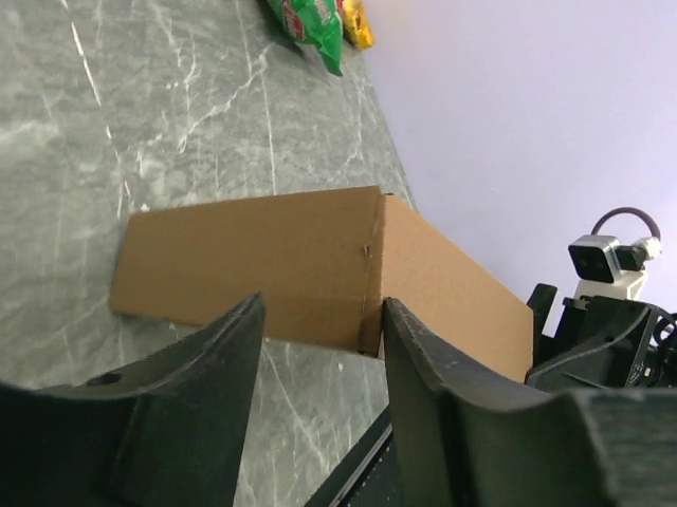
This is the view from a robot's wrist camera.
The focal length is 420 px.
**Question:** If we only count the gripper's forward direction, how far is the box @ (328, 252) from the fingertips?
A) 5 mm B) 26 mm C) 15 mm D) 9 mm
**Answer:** B

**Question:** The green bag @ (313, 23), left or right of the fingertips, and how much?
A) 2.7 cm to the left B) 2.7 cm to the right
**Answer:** A

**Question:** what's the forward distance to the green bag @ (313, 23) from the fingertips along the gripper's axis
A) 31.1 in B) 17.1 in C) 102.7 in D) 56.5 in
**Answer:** B

